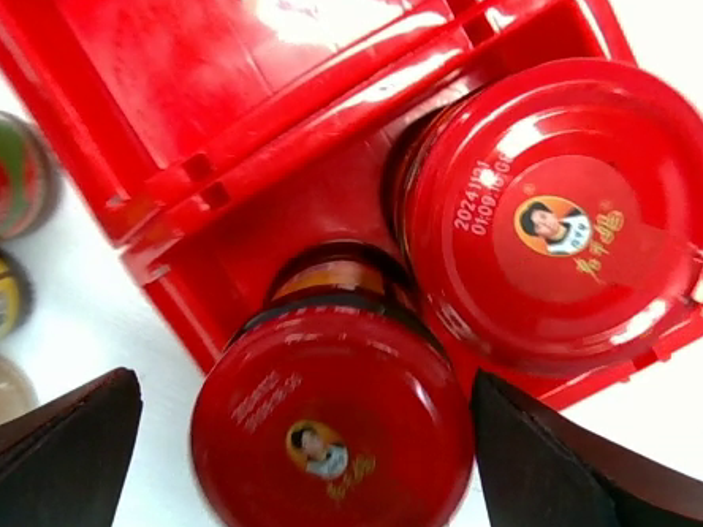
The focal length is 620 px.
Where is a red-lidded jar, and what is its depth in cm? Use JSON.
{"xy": [334, 431], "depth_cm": 13.9}
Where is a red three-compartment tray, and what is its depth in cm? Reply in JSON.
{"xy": [222, 79], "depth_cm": 25.1}
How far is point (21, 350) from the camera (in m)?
0.286
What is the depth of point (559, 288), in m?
0.129
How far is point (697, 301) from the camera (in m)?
0.128
